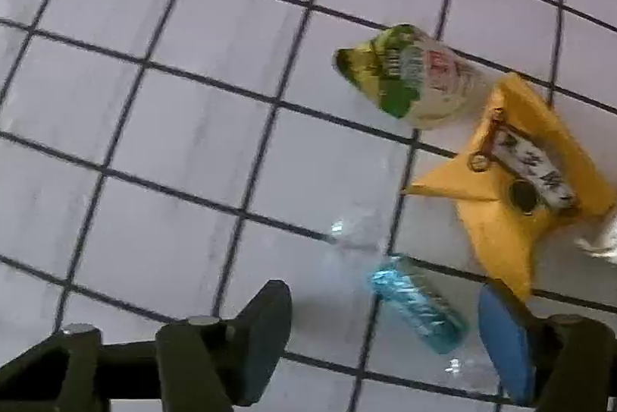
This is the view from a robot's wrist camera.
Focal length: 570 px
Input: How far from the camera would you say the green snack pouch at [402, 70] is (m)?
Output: 0.180 meters
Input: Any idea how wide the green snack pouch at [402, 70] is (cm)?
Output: 3.7 centimeters
